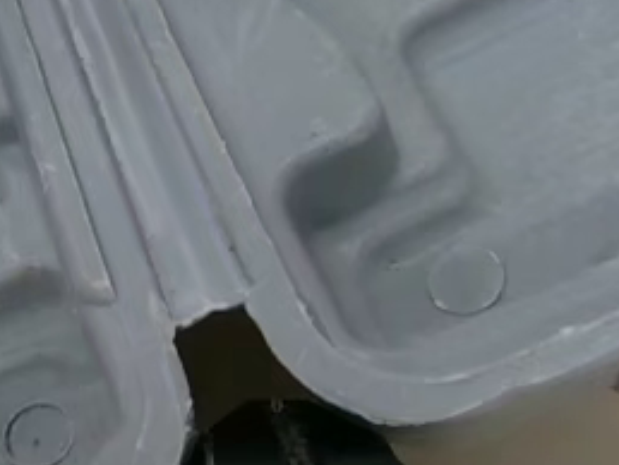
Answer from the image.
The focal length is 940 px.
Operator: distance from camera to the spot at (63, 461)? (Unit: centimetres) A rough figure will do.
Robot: 9 cm
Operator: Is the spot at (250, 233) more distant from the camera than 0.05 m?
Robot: yes
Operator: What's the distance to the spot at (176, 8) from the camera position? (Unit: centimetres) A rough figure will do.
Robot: 12 cm
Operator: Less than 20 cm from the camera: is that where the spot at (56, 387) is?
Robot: yes
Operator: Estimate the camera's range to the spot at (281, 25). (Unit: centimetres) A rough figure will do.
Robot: 11 cm
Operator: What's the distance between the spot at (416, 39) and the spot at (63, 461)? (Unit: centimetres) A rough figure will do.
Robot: 6 cm
